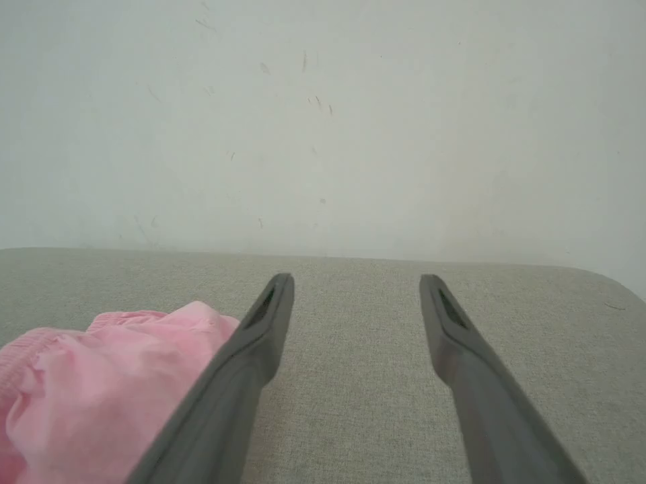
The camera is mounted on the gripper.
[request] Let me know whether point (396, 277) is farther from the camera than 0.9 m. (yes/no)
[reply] No.
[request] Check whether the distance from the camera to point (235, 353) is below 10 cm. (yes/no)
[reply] Yes.
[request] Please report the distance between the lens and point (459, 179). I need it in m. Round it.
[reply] The camera sees point (459, 179) at a depth of 0.53 m.
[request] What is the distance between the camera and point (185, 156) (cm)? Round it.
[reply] Relative to the camera, point (185, 156) sits at a depth of 63 cm.
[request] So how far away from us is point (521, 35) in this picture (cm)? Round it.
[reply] From the lens, point (521, 35) is about 43 cm away.
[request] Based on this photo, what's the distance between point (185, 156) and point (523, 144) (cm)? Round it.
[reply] Taking depth into account, point (185, 156) and point (523, 144) are 57 cm apart.
